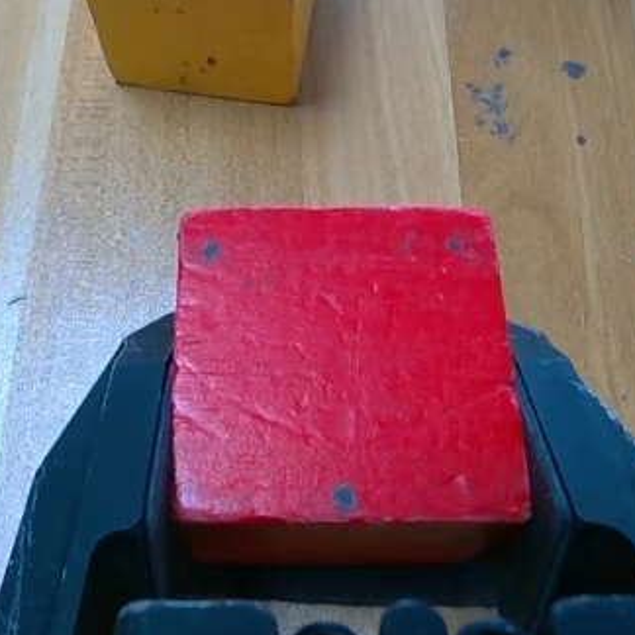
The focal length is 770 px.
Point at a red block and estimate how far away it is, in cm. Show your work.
Position in the image: (347, 414)
Opposite edges: (350, 208), (350, 561)
Apparent span = 561 - 208 = 353 px
True span ≈ 4.4 cm
Distance from the camera = focal length * true span / apparent span = 770 * 4.4 / 353 = 9.6 cm
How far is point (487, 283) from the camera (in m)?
0.095
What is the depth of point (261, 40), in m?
0.136
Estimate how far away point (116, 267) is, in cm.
14.2
